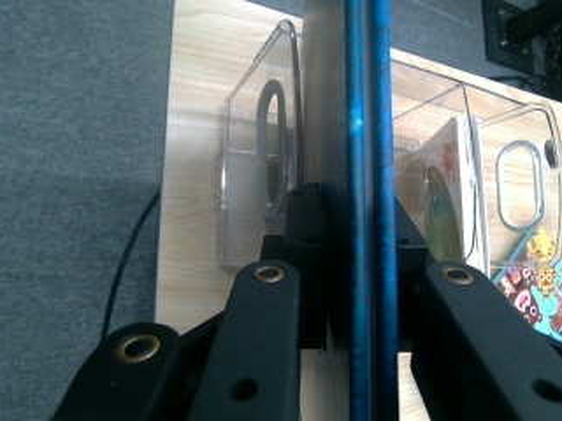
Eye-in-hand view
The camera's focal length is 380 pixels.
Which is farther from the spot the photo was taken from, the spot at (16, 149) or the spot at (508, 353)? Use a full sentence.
Seen from the camera, of the spot at (16, 149) and the spot at (508, 353) the further one is the spot at (16, 149).
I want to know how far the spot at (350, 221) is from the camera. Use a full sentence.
The camera is separated from the spot at (350, 221) by 7.2 cm.
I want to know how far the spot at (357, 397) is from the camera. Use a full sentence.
The distance from the camera to the spot at (357, 397) is 6.8 cm.
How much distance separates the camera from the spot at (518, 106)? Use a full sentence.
The depth at the spot at (518, 106) is 31.4 cm.
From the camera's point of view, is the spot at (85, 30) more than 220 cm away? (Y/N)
N
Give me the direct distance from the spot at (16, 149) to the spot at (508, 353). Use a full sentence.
The spot at (16, 149) and the spot at (508, 353) sit about 99.7 cm from each other.
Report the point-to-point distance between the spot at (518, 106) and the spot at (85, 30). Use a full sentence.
The spot at (85, 30) lies at a distance from the spot at (518, 106) of about 96.6 cm.
